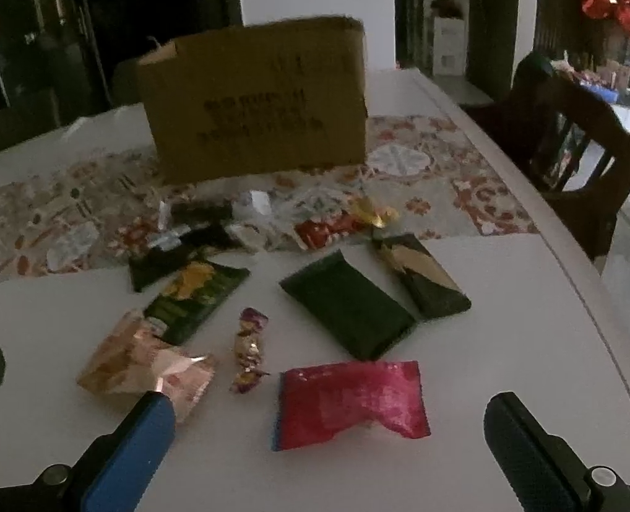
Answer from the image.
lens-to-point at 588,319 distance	22.6cm
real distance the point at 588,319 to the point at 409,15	417.4cm
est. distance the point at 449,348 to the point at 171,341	18.1cm
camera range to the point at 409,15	338.4cm
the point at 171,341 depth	23.7cm
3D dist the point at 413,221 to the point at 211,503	26.7cm
